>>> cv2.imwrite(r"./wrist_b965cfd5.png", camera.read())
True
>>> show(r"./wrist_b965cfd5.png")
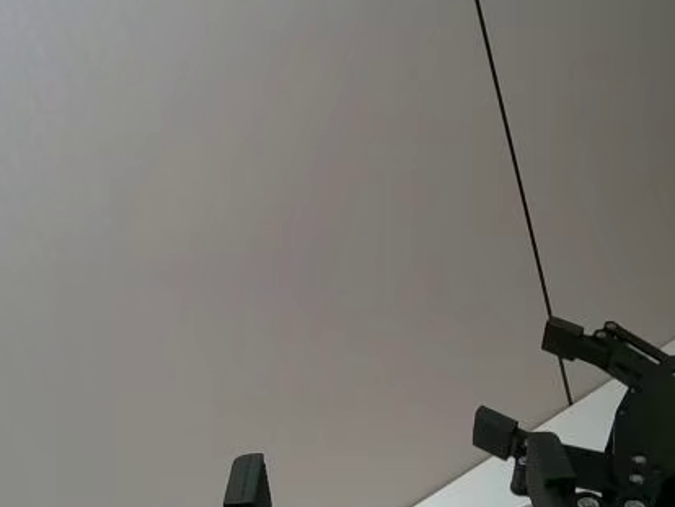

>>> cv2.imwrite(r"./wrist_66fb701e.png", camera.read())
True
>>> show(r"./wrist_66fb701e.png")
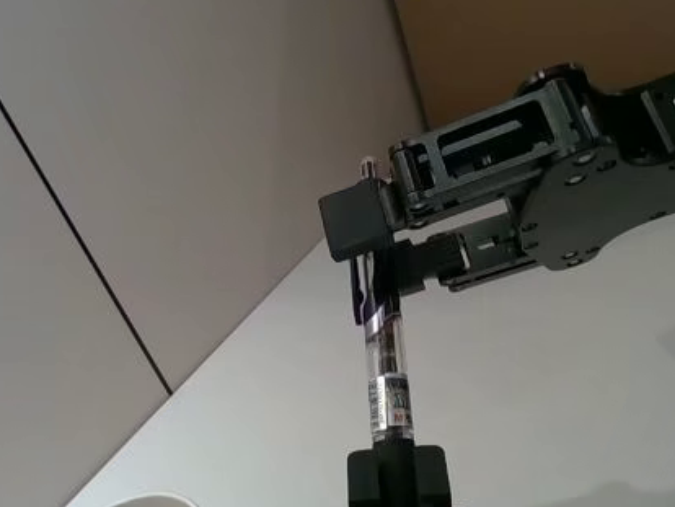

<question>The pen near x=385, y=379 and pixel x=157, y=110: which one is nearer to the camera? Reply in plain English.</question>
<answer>That would be the pen near x=385, y=379.</answer>
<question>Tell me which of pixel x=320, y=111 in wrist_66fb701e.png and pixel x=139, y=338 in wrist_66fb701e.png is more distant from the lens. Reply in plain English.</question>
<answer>My answer is pixel x=320, y=111 in wrist_66fb701e.png.</answer>
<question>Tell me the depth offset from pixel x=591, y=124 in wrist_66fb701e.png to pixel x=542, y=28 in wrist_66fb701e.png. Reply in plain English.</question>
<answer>Pixel x=542, y=28 in wrist_66fb701e.png is farther by 24.6 inches.</answer>
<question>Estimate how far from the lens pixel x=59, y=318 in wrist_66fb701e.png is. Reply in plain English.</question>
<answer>Depth: 19.6 inches.</answer>
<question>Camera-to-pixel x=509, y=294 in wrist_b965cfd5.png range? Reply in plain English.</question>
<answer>Its depth is about 22.3 inches.</answer>
